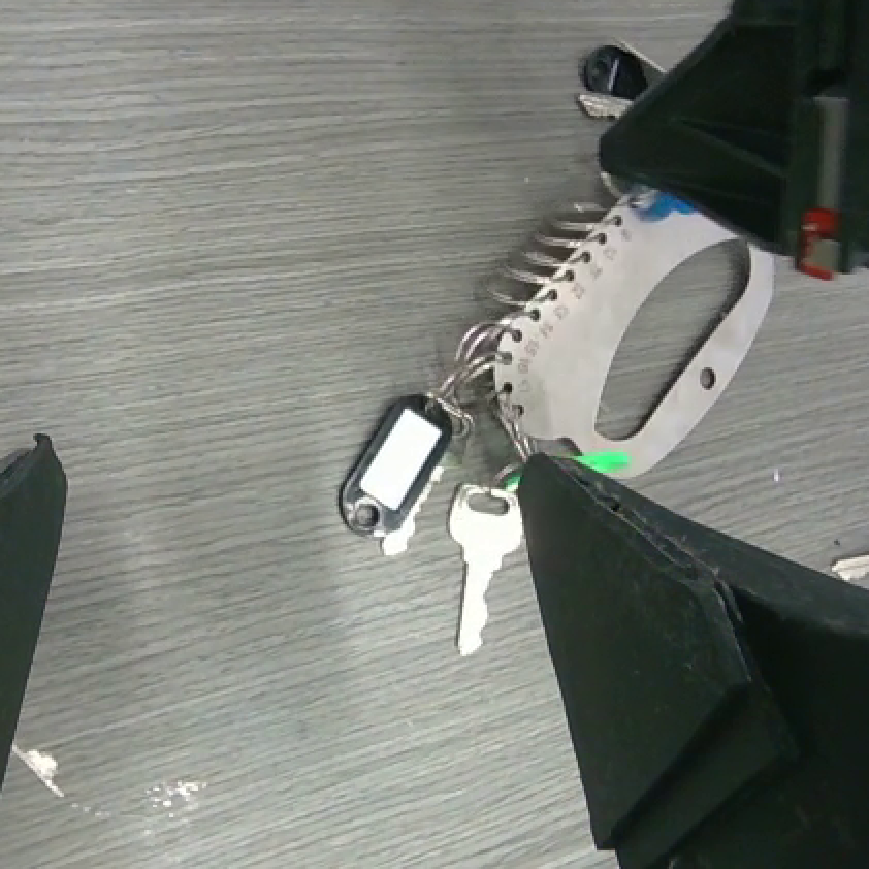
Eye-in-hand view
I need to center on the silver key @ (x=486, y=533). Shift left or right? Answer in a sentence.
Measured against the claw, the silver key @ (x=486, y=533) lies right.
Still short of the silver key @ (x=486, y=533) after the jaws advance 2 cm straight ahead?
Yes
